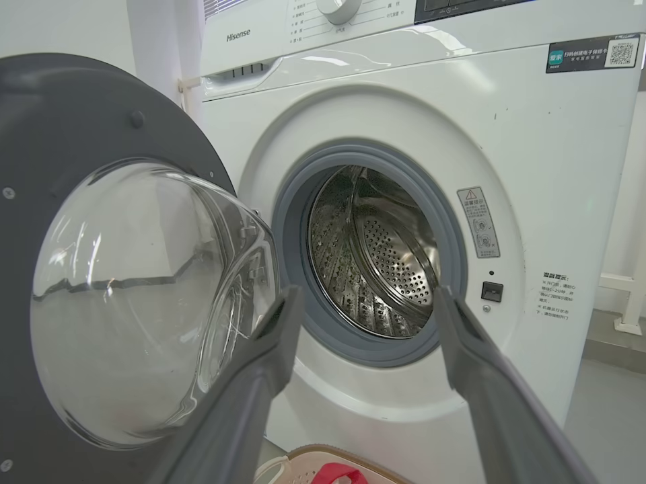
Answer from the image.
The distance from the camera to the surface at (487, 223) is 34 centimeters.
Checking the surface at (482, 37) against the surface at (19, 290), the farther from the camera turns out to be the surface at (482, 37).
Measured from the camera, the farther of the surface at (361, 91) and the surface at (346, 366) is the surface at (346, 366).
